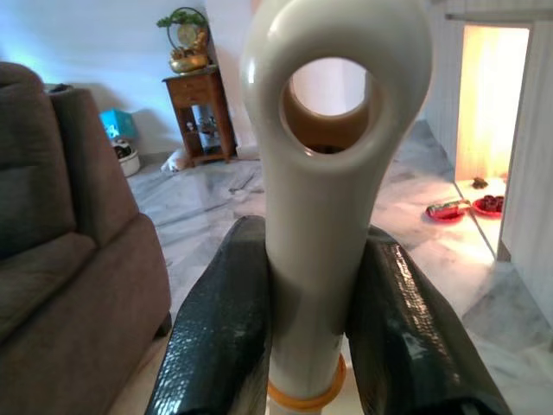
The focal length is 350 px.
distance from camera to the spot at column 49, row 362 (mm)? 768 millimeters
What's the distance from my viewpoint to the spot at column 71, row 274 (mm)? 803 millimeters
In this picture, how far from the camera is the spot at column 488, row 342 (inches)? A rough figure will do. 38 inches
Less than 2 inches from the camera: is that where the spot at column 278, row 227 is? no
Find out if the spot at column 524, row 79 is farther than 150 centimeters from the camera no
